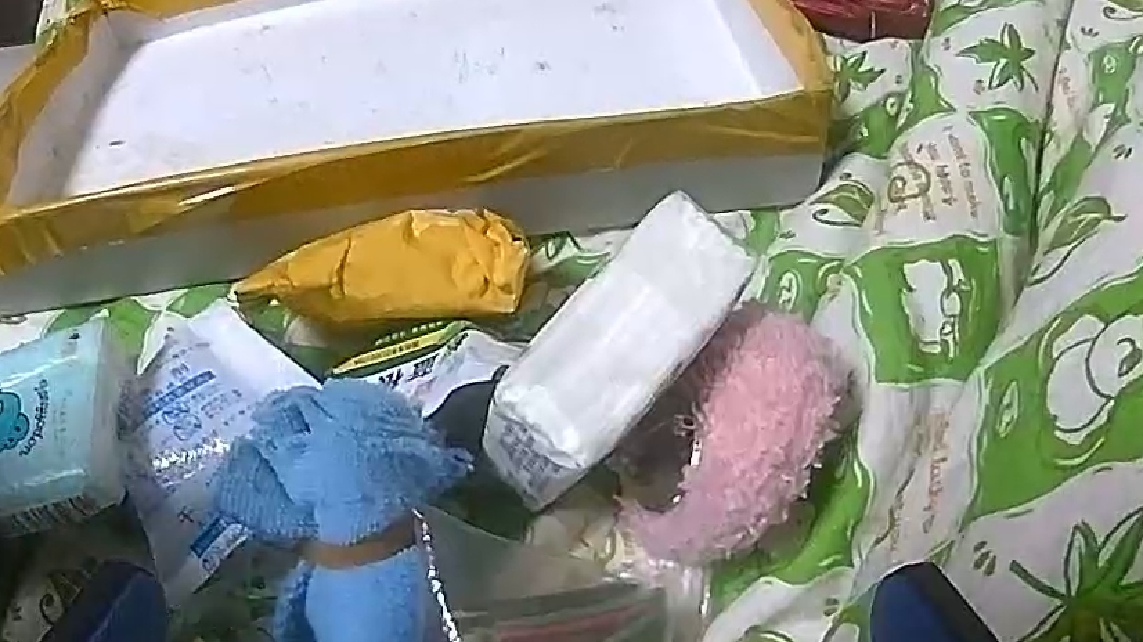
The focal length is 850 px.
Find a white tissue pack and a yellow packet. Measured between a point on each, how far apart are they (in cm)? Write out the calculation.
White tissue pack: at (628, 363), depth ≈ 14.6 cm
Yellow packet: at (408, 266), depth ≈ 20.4 cm
Offset in the image plane ≈ 5.0 cm
Depth offset = 20.4 - 14.6 = 5.8 cm
Straight-line distance = sqrt(offset in the image plane^2 + depth offset^2) = sqrt(5.0^2 + 5.8^2) = 7.7 cm
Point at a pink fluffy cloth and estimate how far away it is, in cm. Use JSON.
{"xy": [739, 446], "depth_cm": 15.2}
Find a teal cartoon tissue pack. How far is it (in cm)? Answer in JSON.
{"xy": [7, 432], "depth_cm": 18.0}
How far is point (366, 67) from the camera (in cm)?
33.7
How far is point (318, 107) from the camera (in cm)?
32.4
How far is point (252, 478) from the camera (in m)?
0.162
